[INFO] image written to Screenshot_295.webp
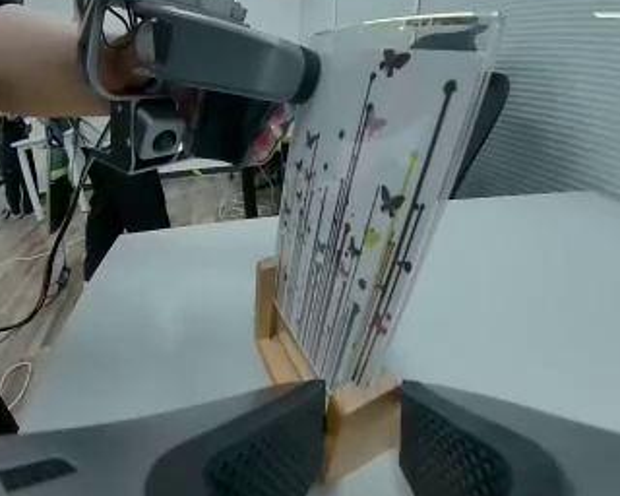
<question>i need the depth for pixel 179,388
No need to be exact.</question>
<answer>Approximately 18cm.</answer>
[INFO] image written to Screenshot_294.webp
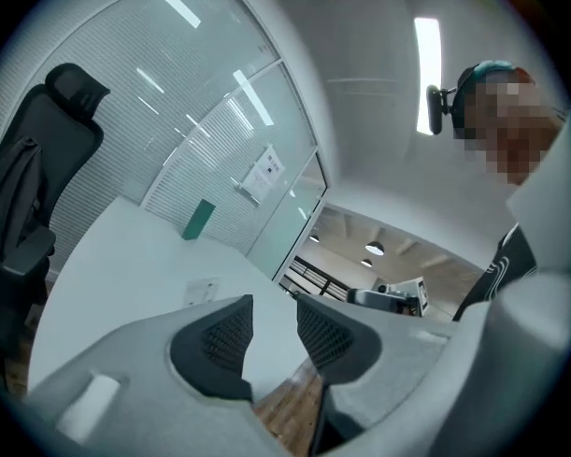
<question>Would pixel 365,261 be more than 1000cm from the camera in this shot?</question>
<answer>no</answer>
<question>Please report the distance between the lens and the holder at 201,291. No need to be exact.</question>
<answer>Estimated at 23cm.</answer>
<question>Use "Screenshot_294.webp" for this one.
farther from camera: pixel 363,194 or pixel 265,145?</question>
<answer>The farther one is pixel 363,194.</answer>
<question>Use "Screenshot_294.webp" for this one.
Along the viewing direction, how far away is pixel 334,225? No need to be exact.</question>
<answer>Maybe 557cm.</answer>
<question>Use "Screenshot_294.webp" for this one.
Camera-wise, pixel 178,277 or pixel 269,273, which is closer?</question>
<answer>It looks like pixel 178,277 is nearer.</answer>
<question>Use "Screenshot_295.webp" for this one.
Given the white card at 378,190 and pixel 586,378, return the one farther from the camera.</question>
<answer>Farther: pixel 586,378</answer>
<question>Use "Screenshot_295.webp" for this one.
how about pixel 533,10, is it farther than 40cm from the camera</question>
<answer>yes</answer>
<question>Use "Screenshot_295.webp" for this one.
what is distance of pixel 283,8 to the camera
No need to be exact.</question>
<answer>Around 284cm.</answer>
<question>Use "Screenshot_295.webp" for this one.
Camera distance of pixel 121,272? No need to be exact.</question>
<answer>Its depth is about 29cm.</answer>
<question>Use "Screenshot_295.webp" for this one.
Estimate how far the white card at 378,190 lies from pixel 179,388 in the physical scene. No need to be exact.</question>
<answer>I'd say 18cm.</answer>
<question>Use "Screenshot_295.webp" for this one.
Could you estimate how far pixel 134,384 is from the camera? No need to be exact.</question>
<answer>Its depth is about 18cm.</answer>
